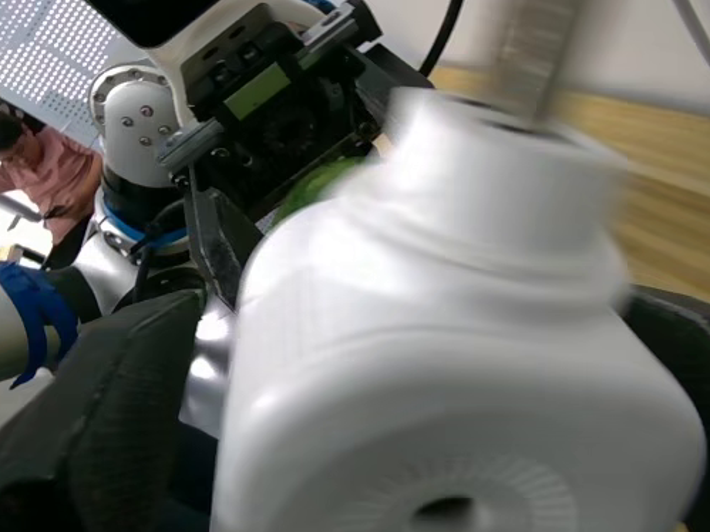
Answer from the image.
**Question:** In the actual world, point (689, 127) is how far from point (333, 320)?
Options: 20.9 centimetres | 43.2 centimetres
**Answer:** 43.2 centimetres

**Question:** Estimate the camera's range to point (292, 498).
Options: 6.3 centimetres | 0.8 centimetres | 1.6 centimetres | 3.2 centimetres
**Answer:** 6.3 centimetres

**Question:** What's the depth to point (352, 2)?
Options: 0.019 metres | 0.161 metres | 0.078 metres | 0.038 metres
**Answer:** 0.161 metres

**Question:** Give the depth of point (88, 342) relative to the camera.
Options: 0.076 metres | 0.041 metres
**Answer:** 0.076 metres

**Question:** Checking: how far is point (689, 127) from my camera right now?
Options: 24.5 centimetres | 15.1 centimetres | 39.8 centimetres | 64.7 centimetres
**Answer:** 39.8 centimetres

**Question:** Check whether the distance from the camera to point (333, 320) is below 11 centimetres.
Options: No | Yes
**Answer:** Yes

